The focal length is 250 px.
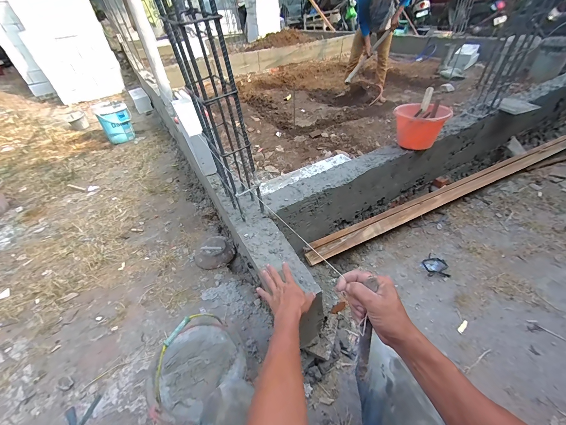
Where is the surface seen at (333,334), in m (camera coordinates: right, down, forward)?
(0.173, 0.420, 0.854)

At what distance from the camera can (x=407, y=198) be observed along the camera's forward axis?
1.382 m

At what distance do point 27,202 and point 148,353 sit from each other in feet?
5.488

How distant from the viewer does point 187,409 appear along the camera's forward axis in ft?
2.092

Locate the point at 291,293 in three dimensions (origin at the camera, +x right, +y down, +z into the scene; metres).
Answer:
(0.019, 0.181, 0.556)

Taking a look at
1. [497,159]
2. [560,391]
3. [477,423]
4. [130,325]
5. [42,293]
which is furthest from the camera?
[497,159]

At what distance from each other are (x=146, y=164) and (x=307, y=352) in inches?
76.57

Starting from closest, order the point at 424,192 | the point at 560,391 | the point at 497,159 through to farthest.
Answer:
the point at 560,391 < the point at 424,192 < the point at 497,159

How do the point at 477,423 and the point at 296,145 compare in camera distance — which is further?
the point at 296,145

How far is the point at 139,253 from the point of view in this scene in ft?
4.349

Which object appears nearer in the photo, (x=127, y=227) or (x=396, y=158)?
(x=396, y=158)

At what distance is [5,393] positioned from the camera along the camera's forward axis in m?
0.845

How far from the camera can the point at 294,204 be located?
93.6cm

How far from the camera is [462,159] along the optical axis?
1.476 m

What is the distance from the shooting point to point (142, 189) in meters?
1.780

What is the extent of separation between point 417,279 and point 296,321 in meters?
0.783

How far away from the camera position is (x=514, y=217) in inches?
50.81

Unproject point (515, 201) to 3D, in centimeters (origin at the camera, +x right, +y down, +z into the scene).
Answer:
(131.6, -6.4, 140.0)

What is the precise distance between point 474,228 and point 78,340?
1.839m

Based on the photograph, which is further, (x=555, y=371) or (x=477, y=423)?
(x=555, y=371)

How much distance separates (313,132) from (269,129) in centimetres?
37.6

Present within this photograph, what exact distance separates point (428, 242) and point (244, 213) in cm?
92.5

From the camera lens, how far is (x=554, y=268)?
1.010 metres
